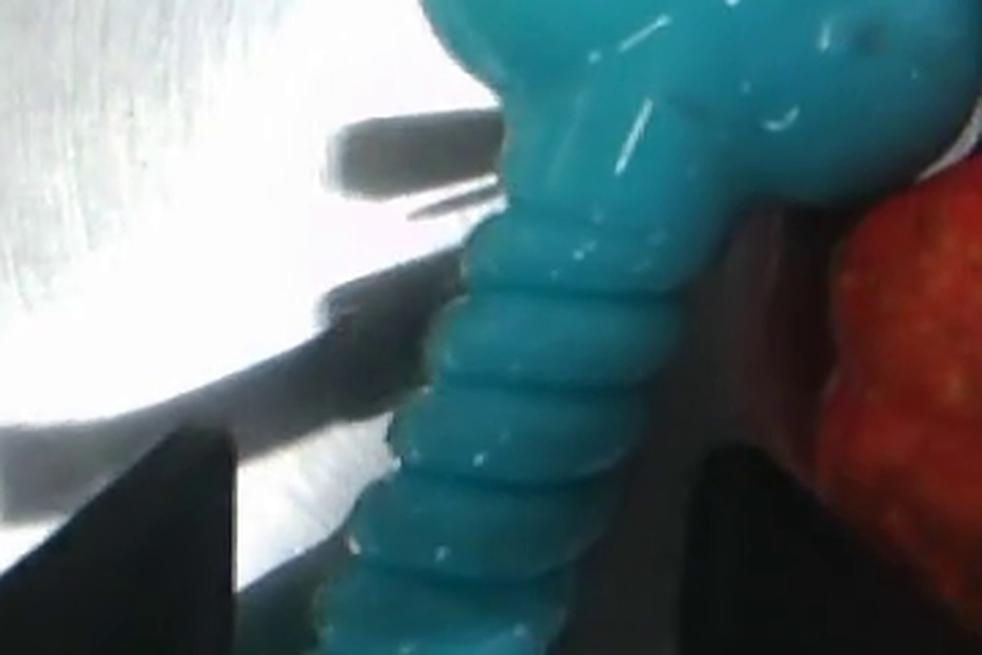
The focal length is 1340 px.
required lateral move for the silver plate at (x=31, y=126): Left
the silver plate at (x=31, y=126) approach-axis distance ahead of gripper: 4.6 centimetres
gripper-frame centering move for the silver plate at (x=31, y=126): Left 4.7 centimetres and up 2.7 centimetres
